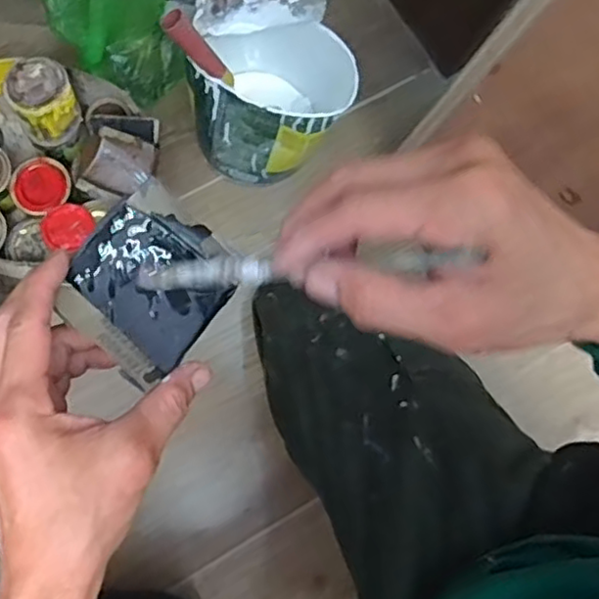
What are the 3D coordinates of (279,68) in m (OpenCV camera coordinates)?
(-0.030, -0.318, 0.862)

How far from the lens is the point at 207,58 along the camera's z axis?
66.1cm

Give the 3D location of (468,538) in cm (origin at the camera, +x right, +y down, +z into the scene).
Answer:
(12.4, 17.9, 55.8)

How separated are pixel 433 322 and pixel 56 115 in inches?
22.51

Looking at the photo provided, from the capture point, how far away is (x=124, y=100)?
29.09 inches

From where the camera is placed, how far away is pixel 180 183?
0.87m

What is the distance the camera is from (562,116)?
54.0 centimetres

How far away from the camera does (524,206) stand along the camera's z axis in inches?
9.82

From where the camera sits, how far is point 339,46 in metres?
0.69

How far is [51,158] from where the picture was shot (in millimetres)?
758

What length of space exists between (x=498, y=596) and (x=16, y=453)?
0.33 meters

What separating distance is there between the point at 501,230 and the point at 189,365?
0.555 feet

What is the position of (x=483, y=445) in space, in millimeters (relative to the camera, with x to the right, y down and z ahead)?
(149, 117, 600)

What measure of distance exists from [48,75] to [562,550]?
0.63 meters

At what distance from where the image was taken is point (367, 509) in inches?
22.76

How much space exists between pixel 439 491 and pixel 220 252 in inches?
13.03

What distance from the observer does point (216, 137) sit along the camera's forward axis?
2.525 ft

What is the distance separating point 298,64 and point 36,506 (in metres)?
0.71
